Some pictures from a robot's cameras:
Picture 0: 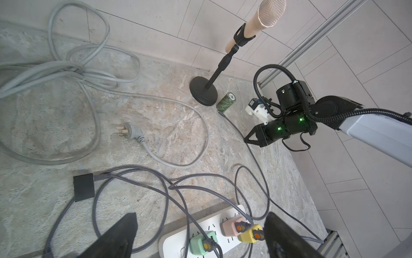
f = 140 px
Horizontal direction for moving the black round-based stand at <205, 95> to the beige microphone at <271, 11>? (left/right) right
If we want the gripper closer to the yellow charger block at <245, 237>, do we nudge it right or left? right
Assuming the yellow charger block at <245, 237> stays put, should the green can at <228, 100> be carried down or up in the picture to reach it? down
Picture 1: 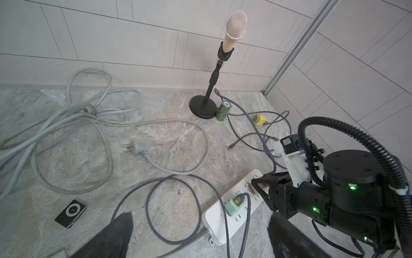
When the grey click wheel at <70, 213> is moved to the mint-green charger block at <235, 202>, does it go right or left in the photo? right
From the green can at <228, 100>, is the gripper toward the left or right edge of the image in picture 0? left
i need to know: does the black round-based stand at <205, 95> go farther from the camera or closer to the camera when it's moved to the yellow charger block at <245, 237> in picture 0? closer
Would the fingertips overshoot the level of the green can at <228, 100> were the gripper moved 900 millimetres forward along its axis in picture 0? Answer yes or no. yes
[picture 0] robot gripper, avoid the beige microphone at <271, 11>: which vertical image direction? down
